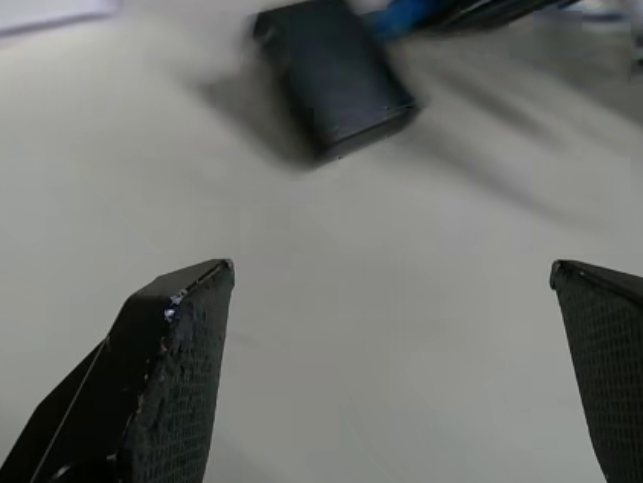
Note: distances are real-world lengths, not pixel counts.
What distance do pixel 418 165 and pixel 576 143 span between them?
7.5cm

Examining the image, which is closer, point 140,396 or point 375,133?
point 140,396

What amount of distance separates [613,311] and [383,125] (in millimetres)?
146

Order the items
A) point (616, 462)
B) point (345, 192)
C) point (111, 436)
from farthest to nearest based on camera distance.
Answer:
1. point (345, 192)
2. point (616, 462)
3. point (111, 436)

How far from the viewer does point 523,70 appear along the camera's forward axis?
268mm

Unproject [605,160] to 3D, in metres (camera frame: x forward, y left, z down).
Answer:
(0.243, -0.117, -0.033)

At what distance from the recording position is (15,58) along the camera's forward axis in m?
0.224

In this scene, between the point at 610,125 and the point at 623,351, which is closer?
the point at 623,351

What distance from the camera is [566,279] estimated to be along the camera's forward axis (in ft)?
0.320

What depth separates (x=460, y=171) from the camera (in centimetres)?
22.5

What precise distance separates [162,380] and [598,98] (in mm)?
257

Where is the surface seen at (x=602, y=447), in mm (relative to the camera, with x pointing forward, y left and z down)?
(85, -40, 30)

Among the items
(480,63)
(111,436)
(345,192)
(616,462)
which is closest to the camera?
(111,436)

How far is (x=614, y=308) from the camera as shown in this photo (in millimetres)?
81

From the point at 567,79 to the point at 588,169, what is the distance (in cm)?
5.6

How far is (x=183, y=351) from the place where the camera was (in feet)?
0.247

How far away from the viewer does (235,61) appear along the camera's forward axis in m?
0.242

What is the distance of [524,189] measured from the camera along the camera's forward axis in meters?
0.225

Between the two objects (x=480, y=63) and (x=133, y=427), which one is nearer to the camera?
(x=133, y=427)

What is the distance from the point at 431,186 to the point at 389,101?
35 mm

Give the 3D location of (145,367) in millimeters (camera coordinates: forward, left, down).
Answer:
(67, 19, 14)

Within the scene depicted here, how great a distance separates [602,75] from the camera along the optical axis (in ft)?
0.908

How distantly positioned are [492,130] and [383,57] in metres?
0.055
